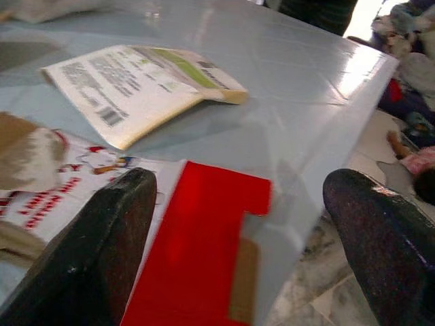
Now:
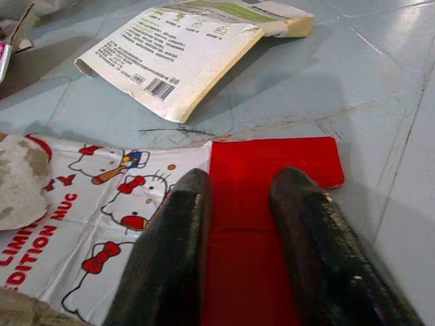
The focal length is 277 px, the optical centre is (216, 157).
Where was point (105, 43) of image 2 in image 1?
[72, 62]
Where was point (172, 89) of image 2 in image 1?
[120, 120]
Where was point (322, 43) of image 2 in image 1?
[248, 113]
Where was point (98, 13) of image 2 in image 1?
[72, 26]
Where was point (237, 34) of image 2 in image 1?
[182, 93]
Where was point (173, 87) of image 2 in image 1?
[121, 118]
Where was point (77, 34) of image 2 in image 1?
[47, 41]
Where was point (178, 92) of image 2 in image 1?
[124, 124]
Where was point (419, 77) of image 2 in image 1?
[302, 158]
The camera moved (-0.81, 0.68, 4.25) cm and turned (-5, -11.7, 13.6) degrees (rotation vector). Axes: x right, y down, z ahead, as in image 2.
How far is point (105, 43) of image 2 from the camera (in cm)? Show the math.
Same point in image 1: (72, 62)
Lens distortion: small
With the camera's turn undone = (72, 62) rotated by (5, 11.7, -13.6) degrees = (115, 72)
Disparity in y = 72 - 43 = 29 px
Pixels from centre = 72 - 157 = -85 px
Depth = (focal length · move down - pixels from centre · move ahead) / disparity = (277 · 0.68 - (-85) · 4.25) / 29 = (188.36 - (-361.25)) / 29 = 549.61 / 29 = 19.0 cm
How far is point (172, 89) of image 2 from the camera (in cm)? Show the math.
Same point in image 1: (120, 120)
Lens distortion: small
With the camera's turn undone = (120, 120) rotated by (5, 11.7, -13.6) degrees = (170, 114)
Disparity in y = 114 - 89 = 25 px
Pixels from centre = 114 - 157 = -43 px
Depth = (focal length · move down - pixels from centre · move ahead) / disparity = (277 · 0.68 - (-43) · 4.25) / 25 = (188.36 - (-182.75)) / 25 = 371.11 / 25 = 14.8 cm
